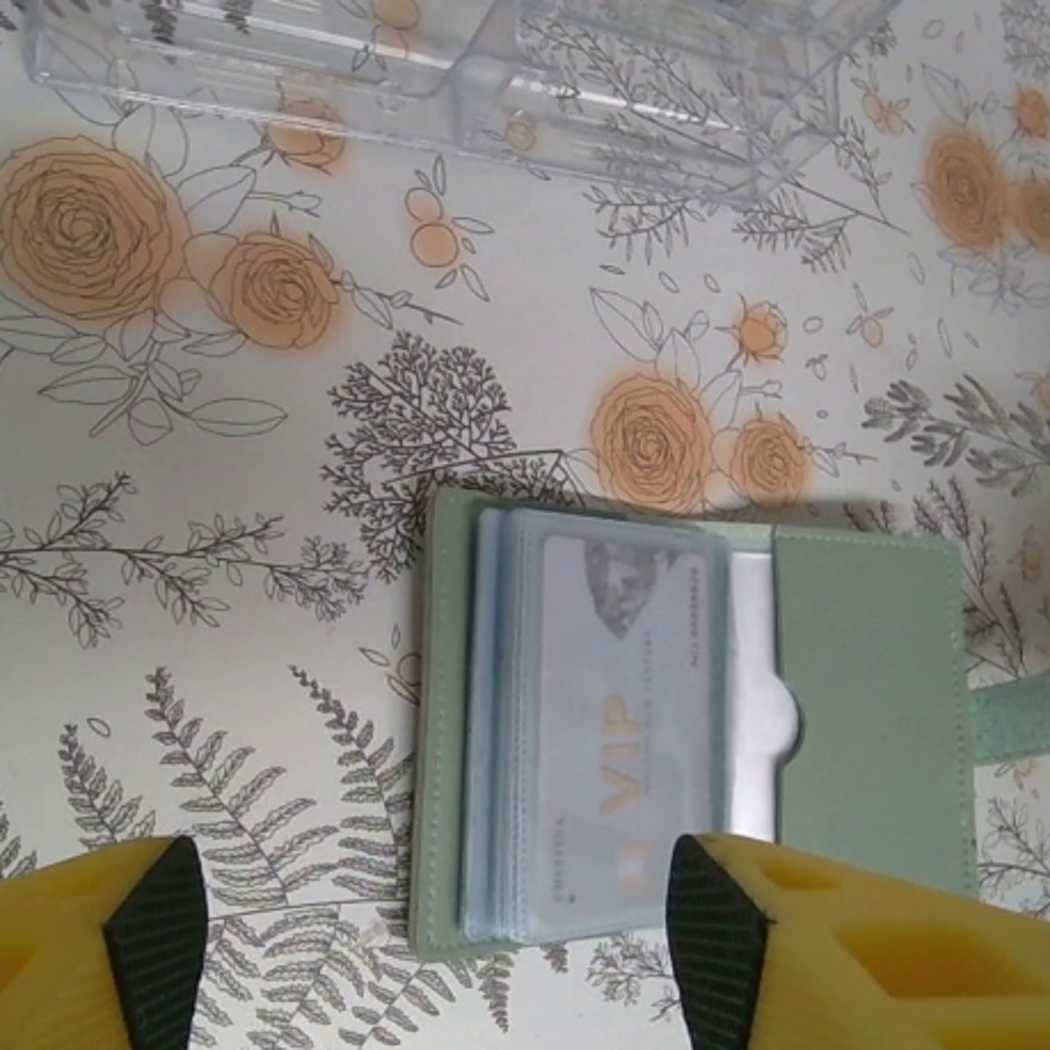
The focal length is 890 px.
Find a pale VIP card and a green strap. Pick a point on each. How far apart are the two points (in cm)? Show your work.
Pale VIP card: at (623, 726), depth ≈ 21.4 cm
Green strap: at (1039, 714), depth ≈ 25.9 cm
Gap across the image ≈ 13.3 cm
Depth gap = 25.9 − 21.4 = 4.5 cm
Distance = √(gap across the image² + depth gap²) = √(13.3² + 4.5²) = 14.0 cm
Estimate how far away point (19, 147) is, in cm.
17.9
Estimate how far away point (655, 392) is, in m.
0.24
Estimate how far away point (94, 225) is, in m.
0.18
